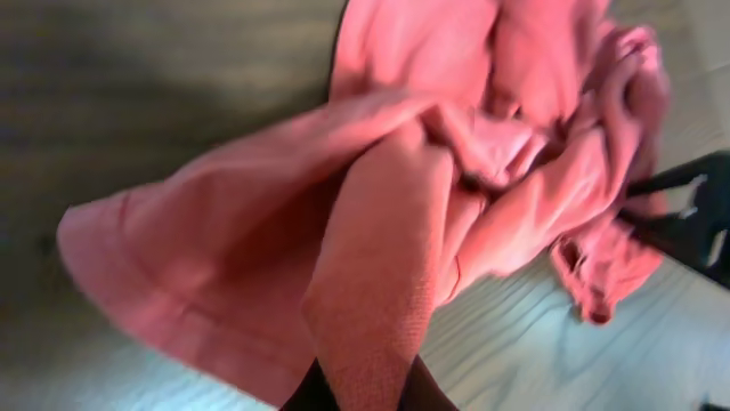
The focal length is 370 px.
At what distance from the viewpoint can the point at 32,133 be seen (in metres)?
0.124

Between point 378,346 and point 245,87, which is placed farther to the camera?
point 245,87

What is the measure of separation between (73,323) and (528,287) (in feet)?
0.844

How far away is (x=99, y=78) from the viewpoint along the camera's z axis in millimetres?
137

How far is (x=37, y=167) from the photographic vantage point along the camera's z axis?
123 mm

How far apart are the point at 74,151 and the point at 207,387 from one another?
0.099 meters

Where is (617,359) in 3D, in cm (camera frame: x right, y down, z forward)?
(21.8, 13.3, 32.0)

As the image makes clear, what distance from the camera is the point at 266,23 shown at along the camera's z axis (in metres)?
0.179

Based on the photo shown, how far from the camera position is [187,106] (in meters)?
0.153

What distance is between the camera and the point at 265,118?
6.76 inches

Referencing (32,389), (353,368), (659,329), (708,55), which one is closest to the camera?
(353,368)

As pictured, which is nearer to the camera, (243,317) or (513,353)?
(243,317)

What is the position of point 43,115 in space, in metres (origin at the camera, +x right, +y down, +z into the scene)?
(-0.112, -0.031, 0.126)

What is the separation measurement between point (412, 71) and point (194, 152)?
0.130 m

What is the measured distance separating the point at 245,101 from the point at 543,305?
0.243 m

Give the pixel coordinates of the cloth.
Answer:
(399,170)

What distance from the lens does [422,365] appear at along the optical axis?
67 mm

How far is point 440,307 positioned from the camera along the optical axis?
215 millimetres
